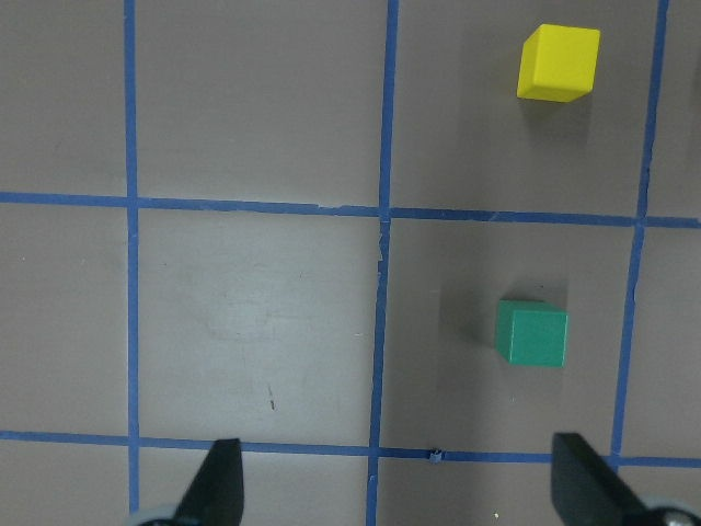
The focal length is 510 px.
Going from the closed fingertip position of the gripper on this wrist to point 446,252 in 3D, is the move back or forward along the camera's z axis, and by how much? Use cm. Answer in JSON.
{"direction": "forward", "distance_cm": 32.2}

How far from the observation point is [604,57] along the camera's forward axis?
46.0cm

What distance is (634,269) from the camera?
48.3 centimetres

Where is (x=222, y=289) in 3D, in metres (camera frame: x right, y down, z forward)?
(-0.125, 0.024, 0.489)

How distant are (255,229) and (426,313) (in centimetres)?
18.2

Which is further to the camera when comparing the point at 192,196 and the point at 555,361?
the point at 192,196

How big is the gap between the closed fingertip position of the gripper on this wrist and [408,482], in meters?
0.39

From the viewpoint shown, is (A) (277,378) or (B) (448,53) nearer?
(B) (448,53)

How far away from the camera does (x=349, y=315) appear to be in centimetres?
49.0

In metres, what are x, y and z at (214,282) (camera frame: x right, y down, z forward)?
(-0.134, 0.016, 0.488)

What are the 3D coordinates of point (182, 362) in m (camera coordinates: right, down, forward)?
(-0.167, 0.095, 0.497)

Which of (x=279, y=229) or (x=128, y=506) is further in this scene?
(x=128, y=506)

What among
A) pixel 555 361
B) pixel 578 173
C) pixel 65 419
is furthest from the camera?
pixel 65 419

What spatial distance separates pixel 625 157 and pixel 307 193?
29.8cm

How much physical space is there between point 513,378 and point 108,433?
40.4 cm

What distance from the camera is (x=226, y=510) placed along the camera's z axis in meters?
0.13

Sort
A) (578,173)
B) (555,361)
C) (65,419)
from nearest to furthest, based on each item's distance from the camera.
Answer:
(555,361) < (578,173) < (65,419)

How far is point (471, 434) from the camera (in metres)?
0.50

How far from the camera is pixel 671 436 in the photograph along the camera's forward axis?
50.2cm

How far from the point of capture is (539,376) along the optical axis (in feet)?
1.62

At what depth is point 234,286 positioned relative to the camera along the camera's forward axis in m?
0.49

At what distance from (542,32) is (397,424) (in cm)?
37.5

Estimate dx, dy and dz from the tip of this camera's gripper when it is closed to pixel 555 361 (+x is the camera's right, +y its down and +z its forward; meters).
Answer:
(0.164, 0.026, 0.281)

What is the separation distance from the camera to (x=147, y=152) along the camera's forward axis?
1.554 feet

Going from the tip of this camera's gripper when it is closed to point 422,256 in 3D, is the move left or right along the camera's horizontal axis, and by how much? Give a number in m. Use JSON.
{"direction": "right", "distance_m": 0.053}

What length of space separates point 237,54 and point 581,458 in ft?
1.46

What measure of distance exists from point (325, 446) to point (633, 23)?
0.49 metres
